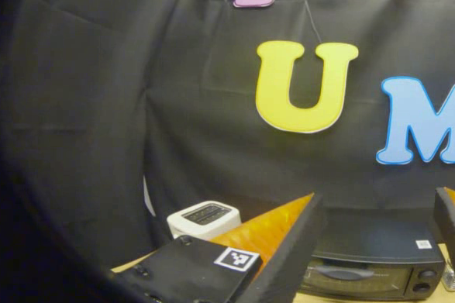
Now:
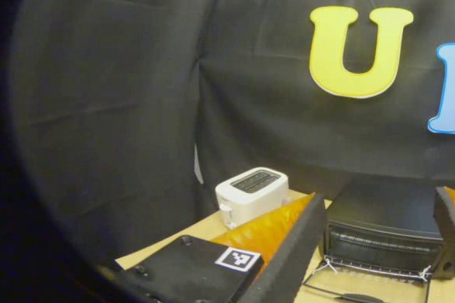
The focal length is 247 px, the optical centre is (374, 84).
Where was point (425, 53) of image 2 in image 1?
[371, 87]
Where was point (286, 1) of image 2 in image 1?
[234, 33]
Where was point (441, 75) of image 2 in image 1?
[387, 108]
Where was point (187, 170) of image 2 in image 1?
[138, 200]
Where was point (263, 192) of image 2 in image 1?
[215, 224]
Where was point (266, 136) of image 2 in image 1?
[214, 170]
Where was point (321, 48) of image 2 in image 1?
[267, 83]
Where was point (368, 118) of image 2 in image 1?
[316, 153]
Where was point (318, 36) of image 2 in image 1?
[264, 70]
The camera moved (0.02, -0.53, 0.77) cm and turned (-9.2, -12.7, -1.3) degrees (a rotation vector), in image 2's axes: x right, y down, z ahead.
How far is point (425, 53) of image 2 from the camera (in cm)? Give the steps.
Match in image 1: (371, 87)
Lens distortion: too large to triangulate
Estimated depth ≈ 76.3 cm
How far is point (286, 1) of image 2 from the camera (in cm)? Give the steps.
Match in image 1: (234, 33)
Lens distortion: too large to triangulate
Estimated depth ≈ 85.6 cm
